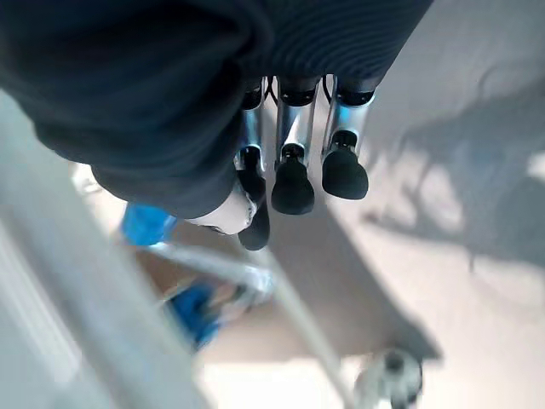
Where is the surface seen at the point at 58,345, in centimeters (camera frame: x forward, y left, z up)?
(18.1, 13.5, -8.6)

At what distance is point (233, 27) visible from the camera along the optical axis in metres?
0.055

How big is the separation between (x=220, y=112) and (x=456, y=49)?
1.617ft

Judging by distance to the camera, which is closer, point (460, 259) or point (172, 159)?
point (172, 159)

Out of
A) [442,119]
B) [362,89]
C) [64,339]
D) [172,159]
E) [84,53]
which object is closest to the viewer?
[84,53]

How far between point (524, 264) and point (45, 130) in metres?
0.606

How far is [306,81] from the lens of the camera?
4.51 inches

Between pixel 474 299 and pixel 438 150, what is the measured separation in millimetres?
277

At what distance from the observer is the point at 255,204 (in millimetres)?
123

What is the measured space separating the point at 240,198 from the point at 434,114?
0.459 m

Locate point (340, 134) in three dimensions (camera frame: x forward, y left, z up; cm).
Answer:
(13.0, -3.8, 4.0)

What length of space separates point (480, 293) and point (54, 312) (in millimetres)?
609

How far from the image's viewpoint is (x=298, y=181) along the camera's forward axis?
5.03 inches

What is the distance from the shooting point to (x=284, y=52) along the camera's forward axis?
75 millimetres

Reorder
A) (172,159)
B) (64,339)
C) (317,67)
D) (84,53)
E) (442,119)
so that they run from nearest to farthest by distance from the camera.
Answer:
(84,53), (172,159), (317,67), (64,339), (442,119)

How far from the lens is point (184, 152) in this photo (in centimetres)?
6.2

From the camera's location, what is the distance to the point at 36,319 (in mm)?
177

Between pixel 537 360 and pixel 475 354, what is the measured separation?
9.1 centimetres

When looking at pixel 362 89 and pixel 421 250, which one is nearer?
pixel 362 89

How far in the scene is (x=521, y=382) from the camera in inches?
18.79

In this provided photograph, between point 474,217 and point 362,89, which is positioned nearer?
point 362,89

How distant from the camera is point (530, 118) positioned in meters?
0.373

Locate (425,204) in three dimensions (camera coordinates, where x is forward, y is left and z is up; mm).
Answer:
(479, -292, 21)
